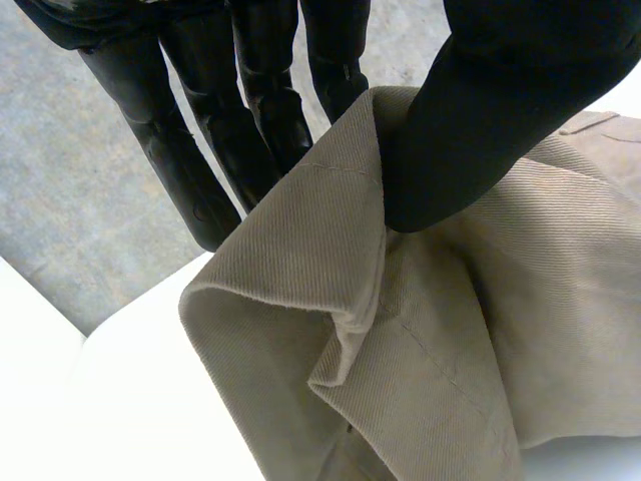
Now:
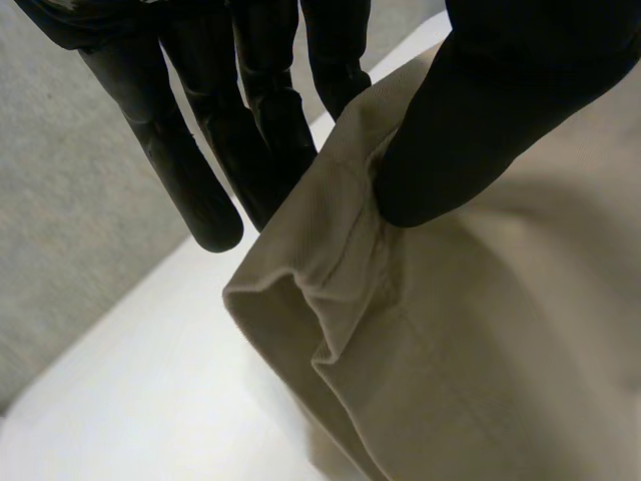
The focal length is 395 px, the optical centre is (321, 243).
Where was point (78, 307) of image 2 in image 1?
[166, 250]
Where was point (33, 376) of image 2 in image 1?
[116, 306]
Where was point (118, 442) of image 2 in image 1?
[187, 376]
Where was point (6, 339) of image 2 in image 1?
[101, 266]
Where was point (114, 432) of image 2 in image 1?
[184, 367]
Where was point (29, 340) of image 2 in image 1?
[119, 271]
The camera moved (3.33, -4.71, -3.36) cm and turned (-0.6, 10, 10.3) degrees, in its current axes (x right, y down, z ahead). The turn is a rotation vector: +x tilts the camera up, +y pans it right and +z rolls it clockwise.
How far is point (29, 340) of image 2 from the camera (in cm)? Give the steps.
In image 1: (119, 271)
Lens distortion: small
Without the rotation = (119, 271) rotated by (0.6, -10, -10.3) degrees = (32, 316)
Shift in y = 316 − 340 = -24 px
Pixels from centre = 316 − 243 = 73 px
Depth = (focal length × move down − pixels from centre × move ahead) / shift = (395 × (-4.71) − 73 × (-3.36)) / (-24) = (-1860.45 − (-245.28)) / (-24) = -1615.17 / (-24) = 67.3 cm
